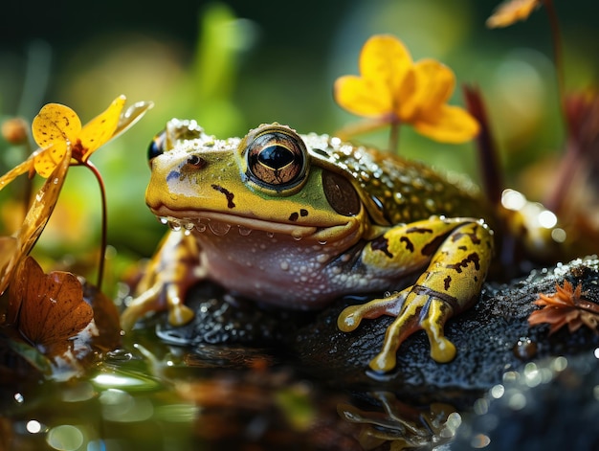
[INFO] lens-to-frog distance: 18.5 centimeters.
[INFO] closer to camera (the spot at <326, 163> vs the spot at <591, 327>): The spot at <591, 327>.
[INFO] the spot at <343, 226> z-depth: 18.7 centimeters.
[INFO] the spot at <255, 335> observed depth: 19.6 centimeters.
